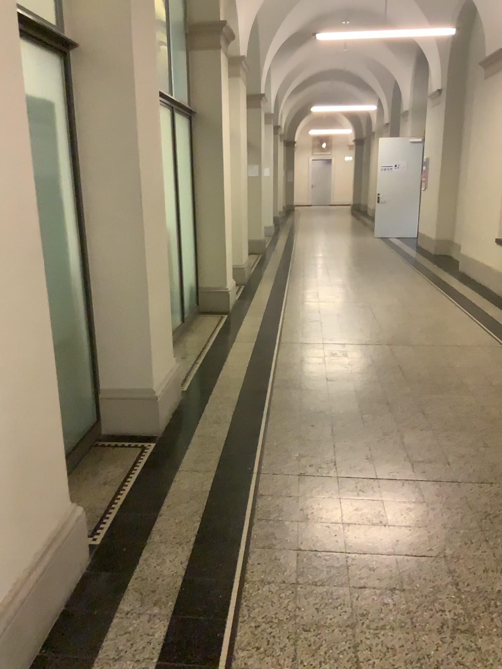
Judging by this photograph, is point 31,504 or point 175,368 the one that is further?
point 175,368

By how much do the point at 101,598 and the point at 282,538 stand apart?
0.77 m

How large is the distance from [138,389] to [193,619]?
161 centimetres

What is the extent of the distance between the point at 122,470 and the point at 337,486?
3.70ft

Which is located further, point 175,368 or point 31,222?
point 175,368

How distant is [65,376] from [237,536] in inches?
46.1

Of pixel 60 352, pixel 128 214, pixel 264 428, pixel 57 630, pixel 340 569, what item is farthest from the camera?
pixel 264 428

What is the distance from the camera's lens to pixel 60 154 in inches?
111

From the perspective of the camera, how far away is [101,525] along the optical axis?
2.40 m

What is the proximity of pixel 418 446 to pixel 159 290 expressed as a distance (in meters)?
1.76

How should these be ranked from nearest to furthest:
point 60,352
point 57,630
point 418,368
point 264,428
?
point 57,630 < point 60,352 < point 264,428 < point 418,368

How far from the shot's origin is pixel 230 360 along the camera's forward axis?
4750mm

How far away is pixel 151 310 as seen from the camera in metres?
3.25

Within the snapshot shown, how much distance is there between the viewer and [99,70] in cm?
293

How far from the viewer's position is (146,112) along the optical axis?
117 inches

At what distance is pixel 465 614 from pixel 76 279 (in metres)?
2.32

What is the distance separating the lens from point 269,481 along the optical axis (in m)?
2.85

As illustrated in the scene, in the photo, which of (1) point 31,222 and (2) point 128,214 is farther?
(2) point 128,214

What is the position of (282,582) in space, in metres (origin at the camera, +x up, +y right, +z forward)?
(-0.98, 0.12, 2.13)

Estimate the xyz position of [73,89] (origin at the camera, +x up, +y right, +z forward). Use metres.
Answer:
(1.26, -0.94, 2.95)

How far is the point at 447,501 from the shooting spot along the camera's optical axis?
264 centimetres

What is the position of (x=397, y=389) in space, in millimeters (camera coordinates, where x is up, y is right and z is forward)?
(-453, 1072, 4055)

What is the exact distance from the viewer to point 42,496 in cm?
192
